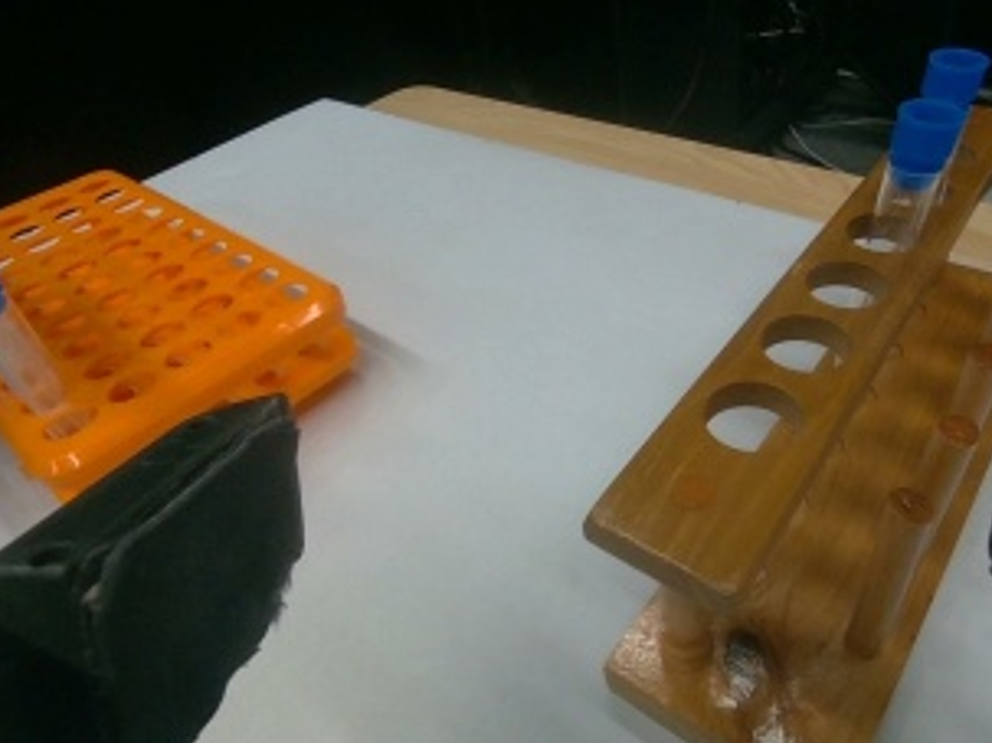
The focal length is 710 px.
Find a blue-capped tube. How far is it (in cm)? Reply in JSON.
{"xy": [928, 129], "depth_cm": 17.9}
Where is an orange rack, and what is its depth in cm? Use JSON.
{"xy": [184, 325], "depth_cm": 28.7}
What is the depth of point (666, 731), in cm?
19.6
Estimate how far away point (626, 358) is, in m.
0.315
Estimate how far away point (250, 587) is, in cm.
7.5
